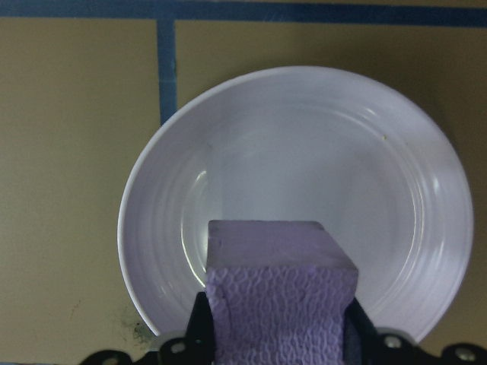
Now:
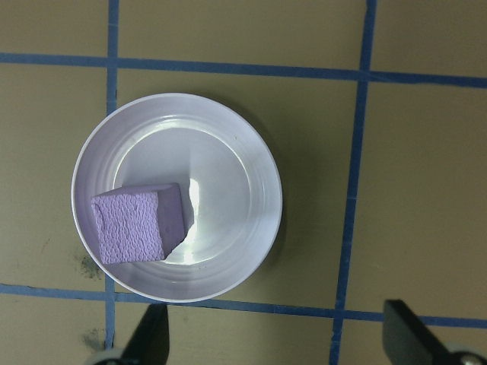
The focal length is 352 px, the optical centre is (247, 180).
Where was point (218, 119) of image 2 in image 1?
[364, 108]
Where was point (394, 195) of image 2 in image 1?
out of view
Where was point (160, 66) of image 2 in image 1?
[253, 14]
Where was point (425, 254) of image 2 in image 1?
out of view
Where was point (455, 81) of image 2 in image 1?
out of view
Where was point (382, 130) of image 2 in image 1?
out of view
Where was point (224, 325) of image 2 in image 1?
out of view
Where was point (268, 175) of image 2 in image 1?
[444, 198]
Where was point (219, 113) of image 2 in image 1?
[370, 99]
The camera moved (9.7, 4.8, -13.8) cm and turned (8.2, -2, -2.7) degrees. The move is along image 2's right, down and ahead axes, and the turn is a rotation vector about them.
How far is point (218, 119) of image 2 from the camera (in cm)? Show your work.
Same point in image 1: (364, 108)
Lens distortion: small
With the camera's turn undone = (364, 108) rotated by (-8.2, 2, 2.7) degrees = (378, 165)
Disparity in x = 378 − 218 = 160 px
Pixels from centre = 378 − 247 = 131 px
Depth = (focal length × move right − pixels from centre × move ahead) ÷ disparity = (352 × 9.7 − 131 × (-13.8)) ÷ 160 = (3414.4 − (-1807.8)) ÷ 160 = 5222.2 ÷ 160 = 32.6 cm
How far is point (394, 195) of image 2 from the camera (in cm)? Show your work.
Same point in image 1: out of view, so can't triangulate
Depth by eye ≈ 34.3 cm
